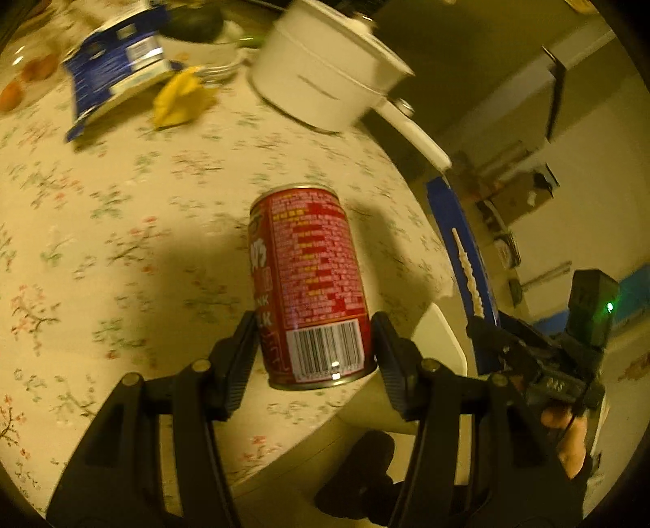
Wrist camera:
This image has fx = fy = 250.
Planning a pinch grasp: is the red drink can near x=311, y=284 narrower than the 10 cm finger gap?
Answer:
Yes.
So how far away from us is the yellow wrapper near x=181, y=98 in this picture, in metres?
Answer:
It's about 0.188 m away.
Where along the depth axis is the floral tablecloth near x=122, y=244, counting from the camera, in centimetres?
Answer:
The depth is 15.5 cm.
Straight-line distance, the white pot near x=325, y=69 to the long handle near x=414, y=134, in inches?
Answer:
Best guess: 8.8 in.
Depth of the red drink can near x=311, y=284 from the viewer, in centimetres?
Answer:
It's 9.4 cm away.
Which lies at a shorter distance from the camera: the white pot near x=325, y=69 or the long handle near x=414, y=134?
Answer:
The white pot is closer to the camera.
